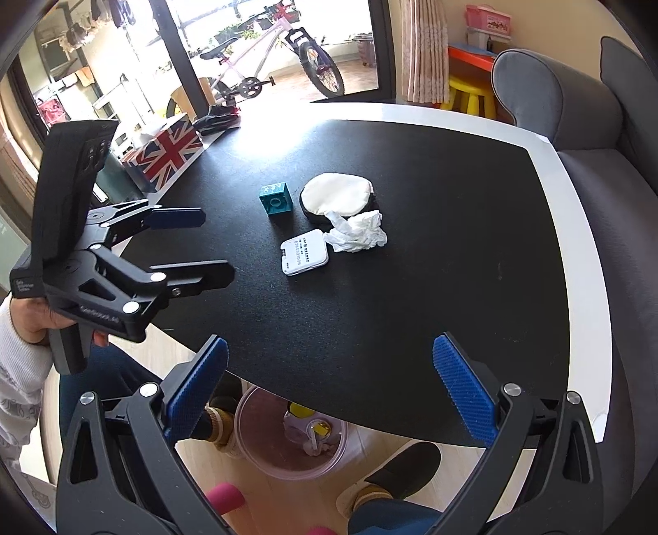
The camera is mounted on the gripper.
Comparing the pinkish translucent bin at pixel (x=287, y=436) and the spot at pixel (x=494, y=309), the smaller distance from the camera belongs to the spot at pixel (x=494, y=309).
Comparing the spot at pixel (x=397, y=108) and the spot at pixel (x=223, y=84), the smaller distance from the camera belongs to the spot at pixel (x=397, y=108).
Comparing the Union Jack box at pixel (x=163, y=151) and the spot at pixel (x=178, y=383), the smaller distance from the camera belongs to the spot at pixel (x=178, y=383).
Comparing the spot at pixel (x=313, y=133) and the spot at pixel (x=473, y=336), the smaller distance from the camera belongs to the spot at pixel (x=473, y=336).
